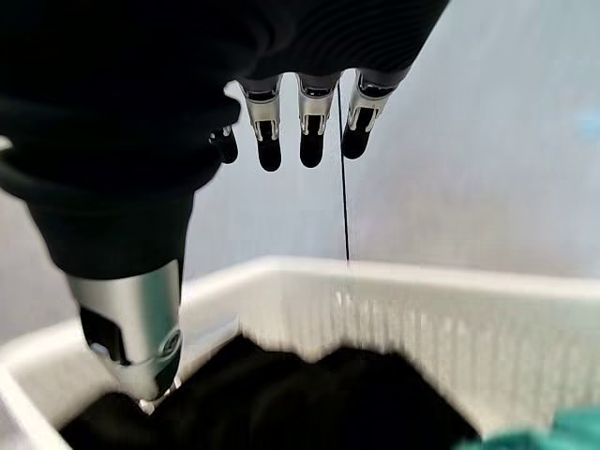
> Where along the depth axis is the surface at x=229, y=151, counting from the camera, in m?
0.184 m
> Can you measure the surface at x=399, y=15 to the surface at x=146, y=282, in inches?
3.5 in
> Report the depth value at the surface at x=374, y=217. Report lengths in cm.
54.4 cm
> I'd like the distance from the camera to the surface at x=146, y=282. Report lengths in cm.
8.3 cm
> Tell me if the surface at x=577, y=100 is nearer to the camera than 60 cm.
yep
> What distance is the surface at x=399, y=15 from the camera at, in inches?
2.5 in
